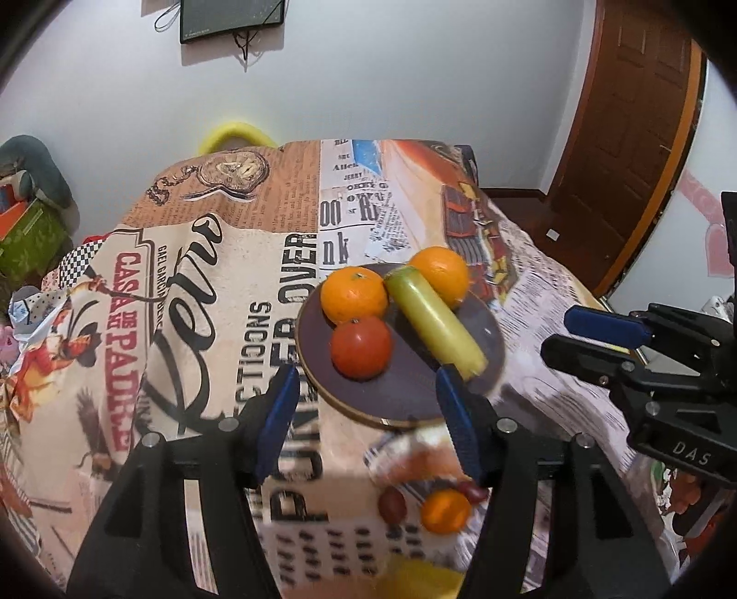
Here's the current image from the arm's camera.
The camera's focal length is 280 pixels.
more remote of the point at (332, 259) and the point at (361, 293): the point at (332, 259)
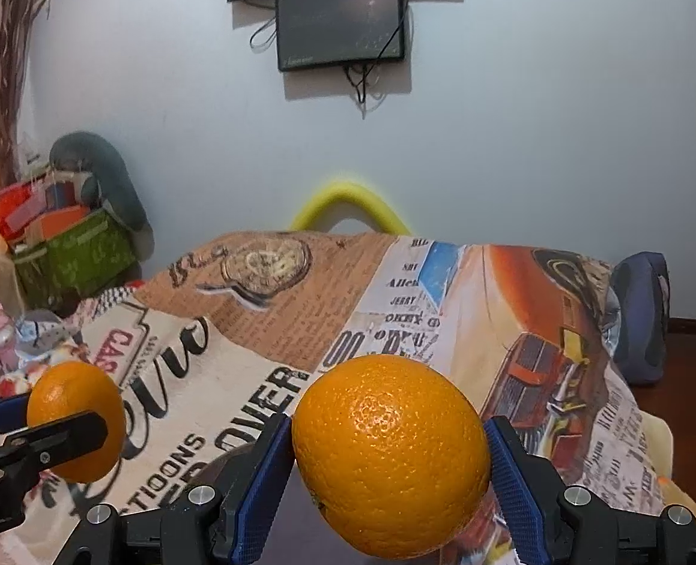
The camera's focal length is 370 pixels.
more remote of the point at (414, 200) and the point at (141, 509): the point at (414, 200)
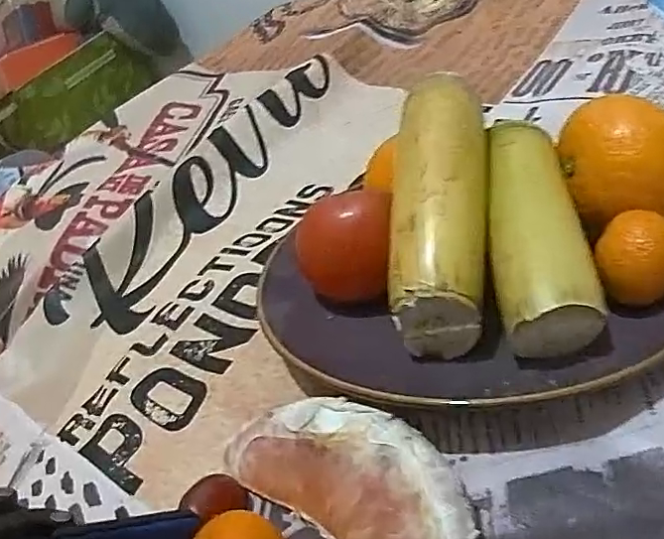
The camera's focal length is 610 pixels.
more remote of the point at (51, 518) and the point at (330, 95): the point at (330, 95)
